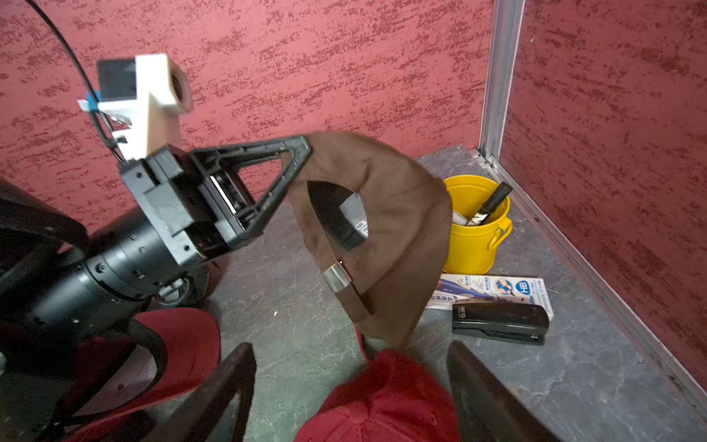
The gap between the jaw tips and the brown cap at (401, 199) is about 13 centimetres.
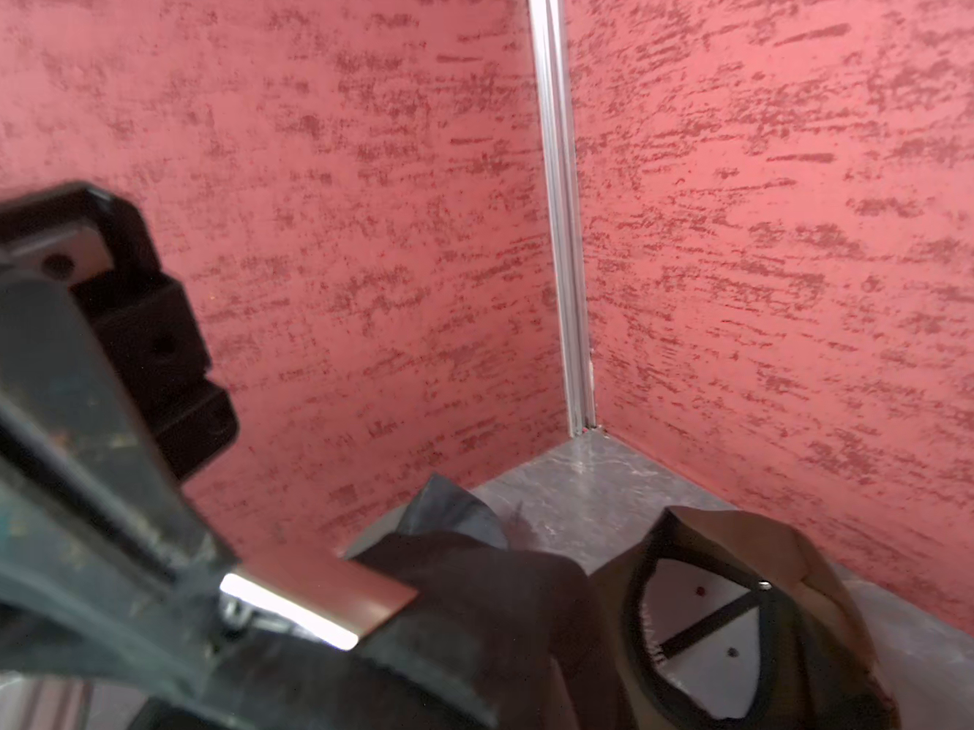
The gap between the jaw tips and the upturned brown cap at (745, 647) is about 44 centimetres.
